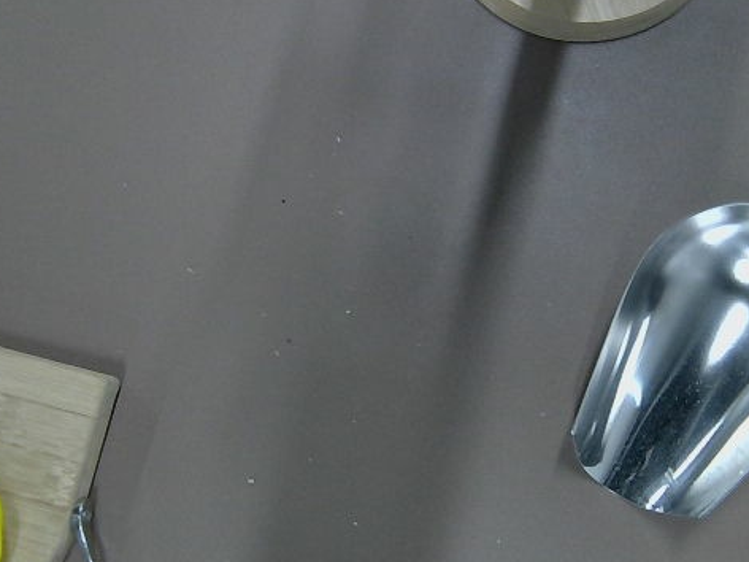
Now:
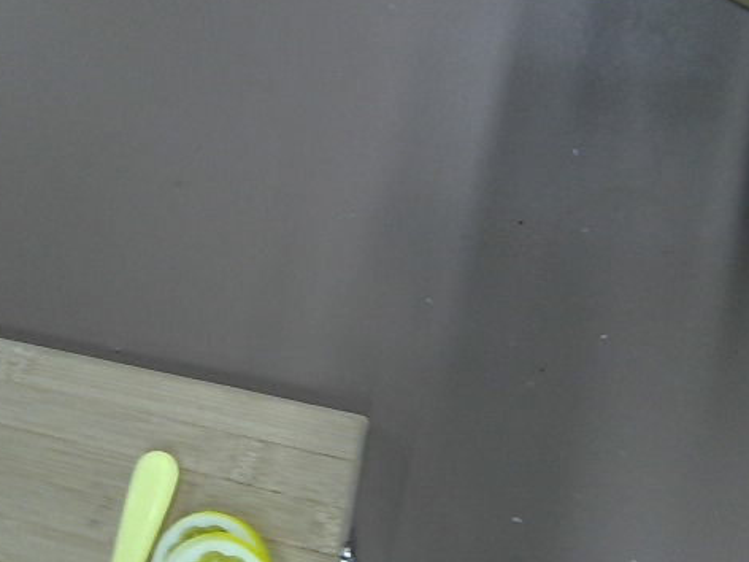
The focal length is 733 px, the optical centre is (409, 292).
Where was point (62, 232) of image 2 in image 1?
out of view
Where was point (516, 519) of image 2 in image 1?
[251, 481]
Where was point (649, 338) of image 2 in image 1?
[389, 316]
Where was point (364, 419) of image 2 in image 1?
[111, 379]
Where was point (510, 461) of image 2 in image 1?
[251, 425]
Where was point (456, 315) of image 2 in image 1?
[214, 284]
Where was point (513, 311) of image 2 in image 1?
[267, 284]
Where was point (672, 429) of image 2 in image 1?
[401, 401]
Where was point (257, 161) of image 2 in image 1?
[39, 125]
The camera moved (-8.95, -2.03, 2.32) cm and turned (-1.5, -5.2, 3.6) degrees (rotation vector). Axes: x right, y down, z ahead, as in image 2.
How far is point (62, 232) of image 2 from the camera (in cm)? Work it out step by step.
Same point in image 1: out of view, so can't triangulate
Depth ≈ 40.7 cm
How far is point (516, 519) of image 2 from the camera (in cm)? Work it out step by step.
Same point in image 1: (251, 481)
Lens distortion: small
Corrected for the turn = (251, 481) rotated by (1.5, 5.2, -3.6) degrees = (331, 465)
Shift in x = 331 − 516 = -185 px
Pixels from centre = 331 − 409 = -78 px
Depth = (focal length × move right − pixels from centre × move ahead) ÷ shift = (733 × (-8.95) − (-78) × 2.32) ÷ (-185) = (-6560.35 − (-180.96)) ÷ (-185) = -6379.39 ÷ (-185) = 34.5 cm
